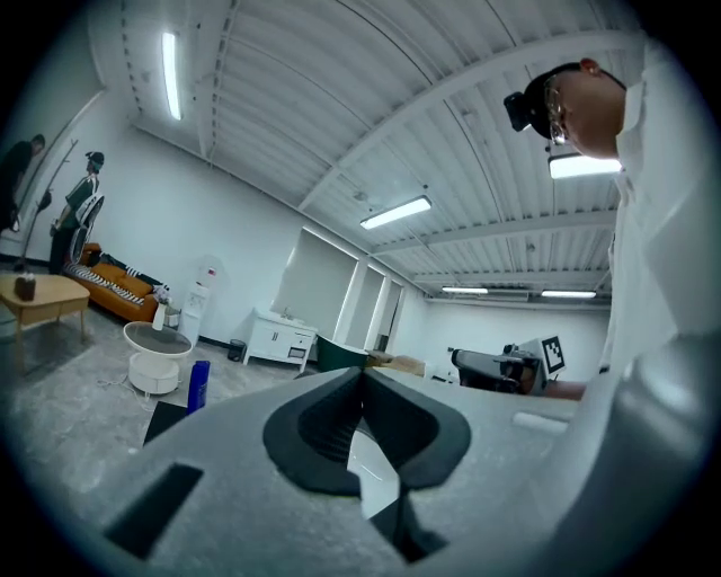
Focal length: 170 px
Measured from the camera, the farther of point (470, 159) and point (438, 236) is point (438, 236).
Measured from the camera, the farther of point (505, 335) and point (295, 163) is point (505, 335).
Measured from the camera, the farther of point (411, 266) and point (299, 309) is point (411, 266).
